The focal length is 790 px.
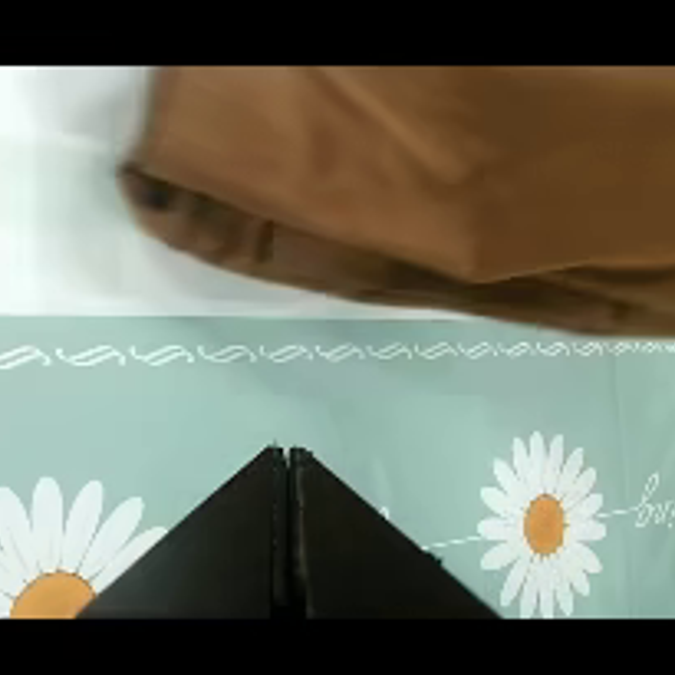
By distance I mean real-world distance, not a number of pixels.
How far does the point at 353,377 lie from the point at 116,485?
0.143 m

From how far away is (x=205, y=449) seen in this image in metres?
0.381

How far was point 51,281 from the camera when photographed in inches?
13.73

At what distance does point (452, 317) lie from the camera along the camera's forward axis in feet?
1.567

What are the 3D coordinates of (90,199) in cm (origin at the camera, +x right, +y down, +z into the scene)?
(-11.4, -6.4, 36.3)

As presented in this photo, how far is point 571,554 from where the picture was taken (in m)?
0.509

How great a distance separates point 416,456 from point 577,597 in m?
0.157

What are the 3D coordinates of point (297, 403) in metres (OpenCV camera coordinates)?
(-0.021, 0.034, 0.412)

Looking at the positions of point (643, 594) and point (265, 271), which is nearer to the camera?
point (265, 271)

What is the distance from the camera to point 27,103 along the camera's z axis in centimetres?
35.1

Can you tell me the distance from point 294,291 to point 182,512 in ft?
0.421

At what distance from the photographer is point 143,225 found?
37.6cm

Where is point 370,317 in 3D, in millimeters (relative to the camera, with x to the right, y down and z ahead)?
(18, -11, 445)

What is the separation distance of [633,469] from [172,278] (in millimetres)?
351

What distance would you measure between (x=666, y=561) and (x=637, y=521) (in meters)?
0.041

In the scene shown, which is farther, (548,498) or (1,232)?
(548,498)

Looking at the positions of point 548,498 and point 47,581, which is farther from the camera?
point 548,498

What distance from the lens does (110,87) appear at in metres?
0.374

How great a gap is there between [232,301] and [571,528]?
272 millimetres

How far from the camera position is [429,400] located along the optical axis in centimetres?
46.1

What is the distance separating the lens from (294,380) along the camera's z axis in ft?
1.355
